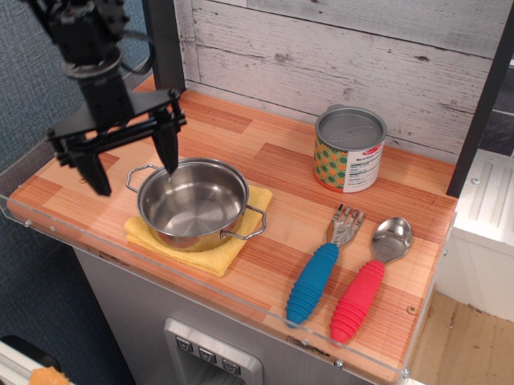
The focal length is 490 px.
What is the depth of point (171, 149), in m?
0.388
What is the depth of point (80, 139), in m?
0.369
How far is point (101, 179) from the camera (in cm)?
37.9
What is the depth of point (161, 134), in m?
0.375
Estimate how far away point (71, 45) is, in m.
0.313
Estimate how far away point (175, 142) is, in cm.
38.5
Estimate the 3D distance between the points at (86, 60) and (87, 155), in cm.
7.2
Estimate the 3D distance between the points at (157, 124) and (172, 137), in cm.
1.5
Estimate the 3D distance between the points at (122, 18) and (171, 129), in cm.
8.7
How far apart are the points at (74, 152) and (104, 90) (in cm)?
5.5
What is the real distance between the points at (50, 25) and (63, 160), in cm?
10.2
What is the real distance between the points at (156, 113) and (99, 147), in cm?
5.0
